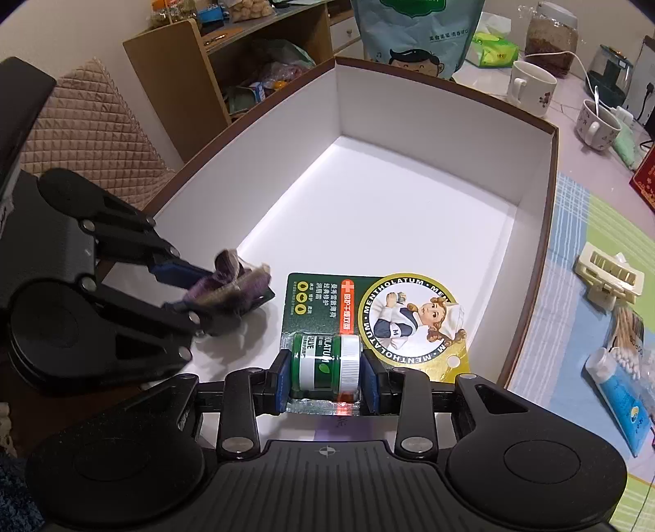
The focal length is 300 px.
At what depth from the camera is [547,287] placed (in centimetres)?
25.2

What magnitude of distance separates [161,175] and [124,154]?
0.18m

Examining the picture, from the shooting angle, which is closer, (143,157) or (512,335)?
(512,335)

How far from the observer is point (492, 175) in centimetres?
28.9

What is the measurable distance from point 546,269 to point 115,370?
354 millimetres

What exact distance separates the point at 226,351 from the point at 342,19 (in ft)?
4.30

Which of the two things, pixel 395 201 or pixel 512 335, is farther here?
pixel 395 201

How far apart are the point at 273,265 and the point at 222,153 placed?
0.12m

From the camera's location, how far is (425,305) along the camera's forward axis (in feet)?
0.56

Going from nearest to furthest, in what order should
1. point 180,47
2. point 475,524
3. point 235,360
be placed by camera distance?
point 475,524
point 235,360
point 180,47

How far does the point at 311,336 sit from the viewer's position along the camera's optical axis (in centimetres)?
14.1

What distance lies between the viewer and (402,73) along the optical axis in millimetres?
252

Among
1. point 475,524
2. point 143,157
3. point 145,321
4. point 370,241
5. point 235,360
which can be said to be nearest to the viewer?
point 475,524

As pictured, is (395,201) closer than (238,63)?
Yes

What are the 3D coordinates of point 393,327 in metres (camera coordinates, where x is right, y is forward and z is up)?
(0.036, 0.165, -0.025)

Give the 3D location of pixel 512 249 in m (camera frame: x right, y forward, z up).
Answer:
(0.171, 0.243, 0.031)

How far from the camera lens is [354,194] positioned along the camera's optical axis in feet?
1.05

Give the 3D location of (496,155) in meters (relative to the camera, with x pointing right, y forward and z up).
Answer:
(0.177, 0.264, 0.133)

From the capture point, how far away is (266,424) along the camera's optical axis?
0.734ft

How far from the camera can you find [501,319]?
176 millimetres

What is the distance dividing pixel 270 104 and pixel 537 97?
42.9cm

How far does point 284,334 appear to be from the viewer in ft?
0.54

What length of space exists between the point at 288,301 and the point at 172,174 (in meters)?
0.96
